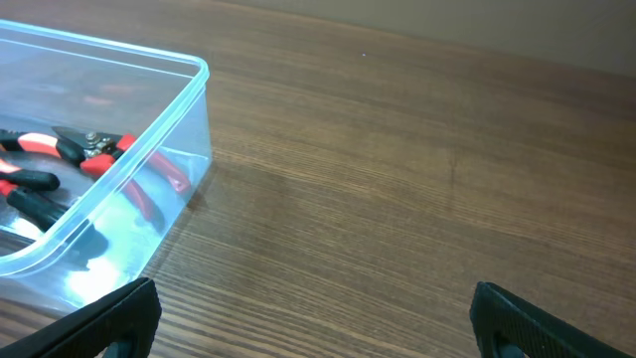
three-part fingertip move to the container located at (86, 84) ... left: 203 mm, up: 29 mm, forward: 218 mm
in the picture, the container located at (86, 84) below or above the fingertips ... above
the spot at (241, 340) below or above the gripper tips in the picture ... below
